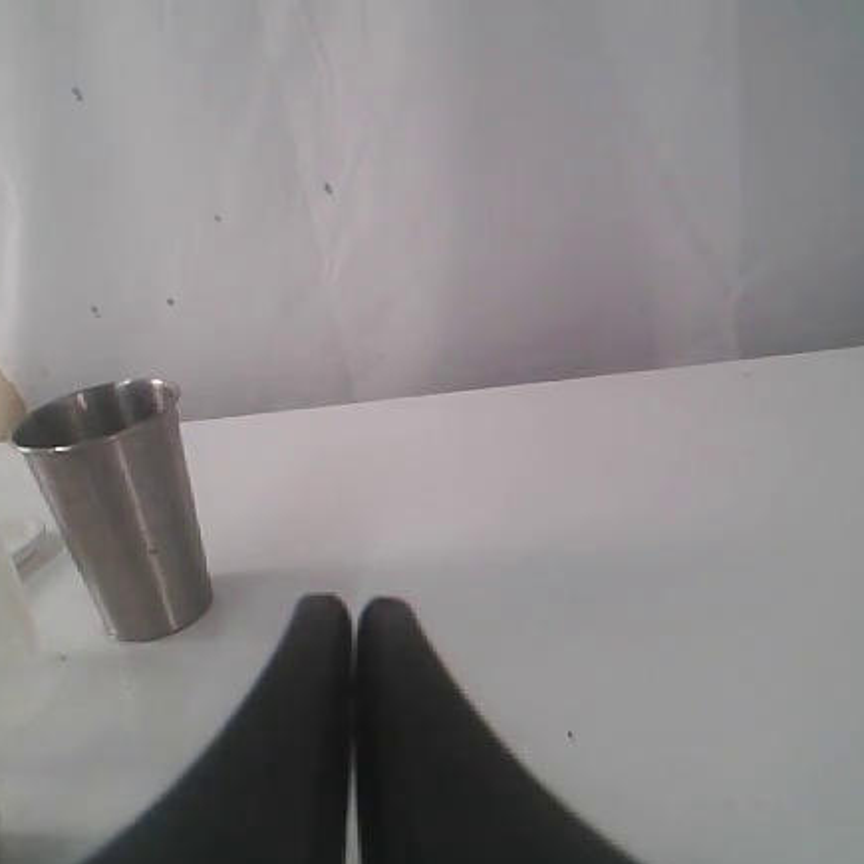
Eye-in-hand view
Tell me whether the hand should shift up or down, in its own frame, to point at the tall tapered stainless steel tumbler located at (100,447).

down

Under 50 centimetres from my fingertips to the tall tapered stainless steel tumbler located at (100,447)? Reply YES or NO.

YES

